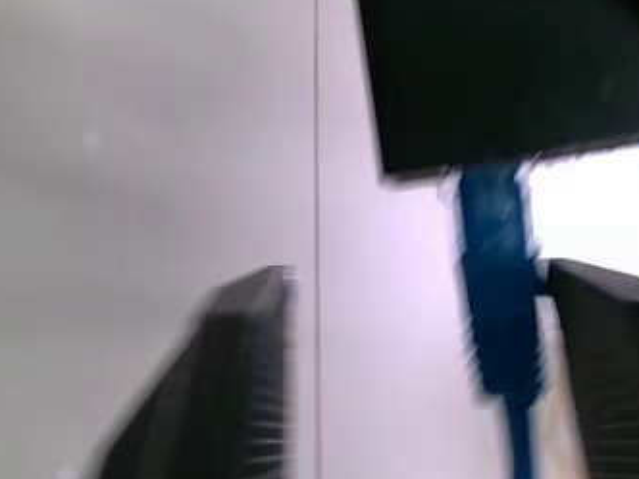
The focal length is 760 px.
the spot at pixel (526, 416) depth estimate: 10 cm
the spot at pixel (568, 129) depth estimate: 10 cm
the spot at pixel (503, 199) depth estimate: 10 cm
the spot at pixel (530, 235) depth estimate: 10 cm
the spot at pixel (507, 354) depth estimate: 10 cm
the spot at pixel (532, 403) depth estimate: 10 cm
